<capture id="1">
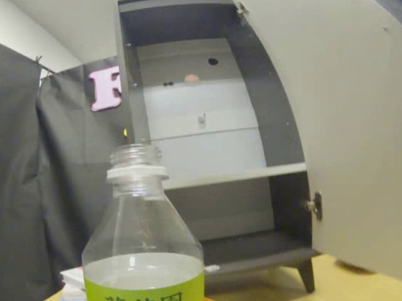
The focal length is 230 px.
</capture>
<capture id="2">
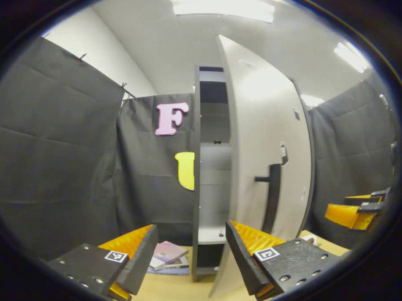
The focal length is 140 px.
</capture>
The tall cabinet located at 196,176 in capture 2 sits 14.2 inches from the camera.
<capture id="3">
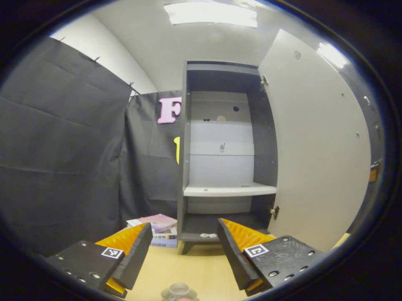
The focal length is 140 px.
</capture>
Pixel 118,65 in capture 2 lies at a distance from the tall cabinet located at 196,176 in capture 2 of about 86.5 inches.
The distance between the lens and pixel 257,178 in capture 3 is 25.9 inches.
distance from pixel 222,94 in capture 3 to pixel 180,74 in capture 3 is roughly 89.1 inches
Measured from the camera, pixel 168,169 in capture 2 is 38.8 inches away.
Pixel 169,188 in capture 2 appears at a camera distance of 37.1 inches.
